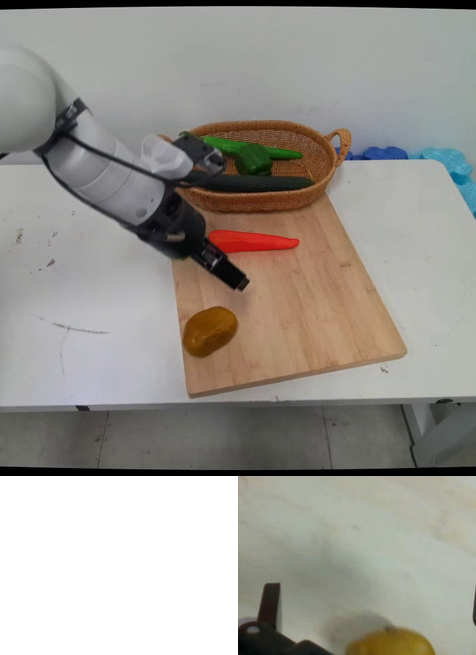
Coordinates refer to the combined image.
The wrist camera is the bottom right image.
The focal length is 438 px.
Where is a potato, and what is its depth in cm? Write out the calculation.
Position in the image: (390, 646)
Edge pixels: (346, 648), (429, 642)
Size in the image = sqrt((429 - 346)^2 + (648 - 642)^2) = 83 px
Actual size ≈ 4.8 cm
Depth = focal length * actual size / size in the image = 438 * 4.8 / 83 = 25.3 cm
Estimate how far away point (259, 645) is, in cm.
12.8
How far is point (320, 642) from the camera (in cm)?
28.2
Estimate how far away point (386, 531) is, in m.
0.306
